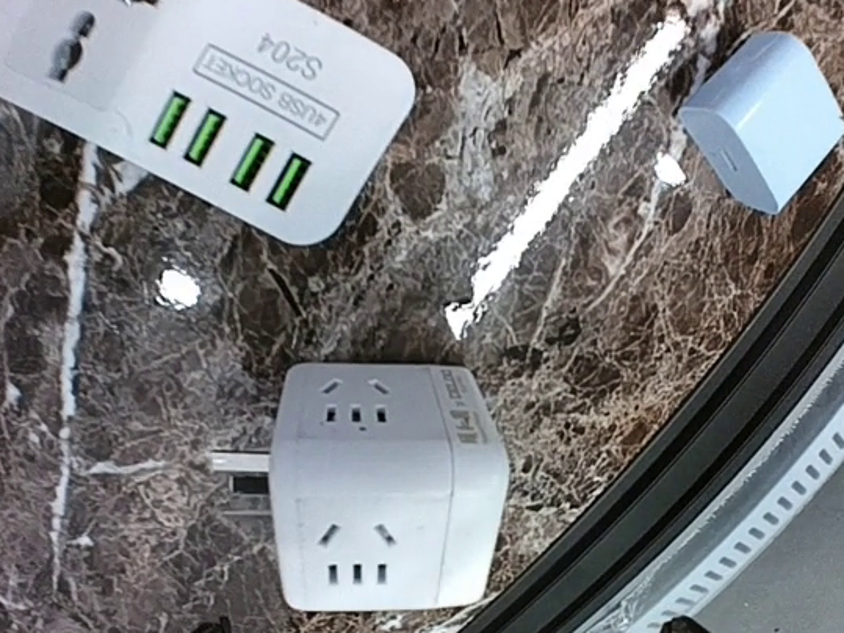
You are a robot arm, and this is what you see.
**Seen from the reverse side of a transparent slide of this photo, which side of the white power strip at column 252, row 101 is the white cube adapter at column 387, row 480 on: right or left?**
left

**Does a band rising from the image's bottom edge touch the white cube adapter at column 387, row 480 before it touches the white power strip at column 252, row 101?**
yes

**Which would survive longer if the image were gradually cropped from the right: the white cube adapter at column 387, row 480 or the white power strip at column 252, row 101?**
the white power strip

